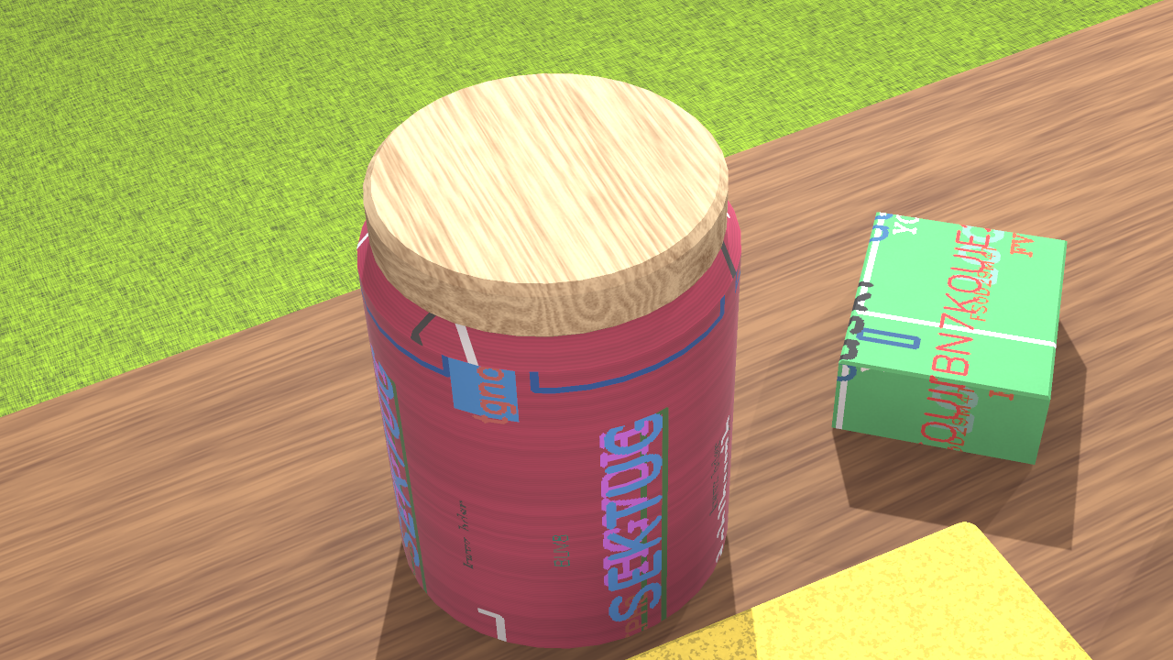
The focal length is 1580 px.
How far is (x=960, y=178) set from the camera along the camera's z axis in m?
0.552

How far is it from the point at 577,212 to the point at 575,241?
0.40 inches

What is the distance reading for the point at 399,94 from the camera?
218.1 centimetres

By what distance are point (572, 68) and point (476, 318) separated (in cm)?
191.9

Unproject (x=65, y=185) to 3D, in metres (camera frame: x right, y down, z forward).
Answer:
(-0.675, -0.187, 2.047)

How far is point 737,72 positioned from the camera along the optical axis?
219.8 centimetres

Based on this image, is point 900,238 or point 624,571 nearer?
point 624,571

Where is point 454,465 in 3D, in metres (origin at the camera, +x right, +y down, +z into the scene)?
(-0.030, 0.031, 0.365)

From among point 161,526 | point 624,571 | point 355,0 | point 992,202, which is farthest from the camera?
point 355,0

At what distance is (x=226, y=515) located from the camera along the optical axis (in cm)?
44.6

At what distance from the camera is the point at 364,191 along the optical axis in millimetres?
354

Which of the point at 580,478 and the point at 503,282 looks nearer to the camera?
the point at 503,282

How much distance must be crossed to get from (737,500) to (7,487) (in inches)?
8.26

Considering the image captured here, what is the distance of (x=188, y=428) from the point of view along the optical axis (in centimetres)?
47.2

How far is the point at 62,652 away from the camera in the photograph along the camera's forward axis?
1.353ft

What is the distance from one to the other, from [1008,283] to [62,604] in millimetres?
283

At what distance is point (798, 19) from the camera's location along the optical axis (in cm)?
229.6

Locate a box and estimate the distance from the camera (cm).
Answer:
[952,337], 45.2 cm
